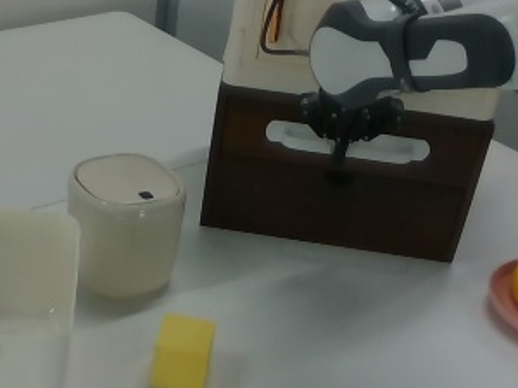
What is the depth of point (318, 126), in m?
1.255
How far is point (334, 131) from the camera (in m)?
1.268
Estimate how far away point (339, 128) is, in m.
1.248
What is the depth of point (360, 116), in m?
1.227
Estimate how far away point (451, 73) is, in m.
0.865
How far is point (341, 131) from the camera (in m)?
1.260
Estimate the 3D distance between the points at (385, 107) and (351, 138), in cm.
6.3
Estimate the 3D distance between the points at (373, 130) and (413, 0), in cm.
28.2
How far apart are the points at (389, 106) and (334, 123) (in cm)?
7.5
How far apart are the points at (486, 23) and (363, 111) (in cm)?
39.2
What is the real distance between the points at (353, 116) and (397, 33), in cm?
33.4
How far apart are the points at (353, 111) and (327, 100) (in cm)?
3.5
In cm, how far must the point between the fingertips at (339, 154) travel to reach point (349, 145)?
2.7
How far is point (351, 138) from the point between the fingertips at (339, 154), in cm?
4.6
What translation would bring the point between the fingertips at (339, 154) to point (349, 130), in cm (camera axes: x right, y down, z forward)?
0.5, -2.5, -3.9
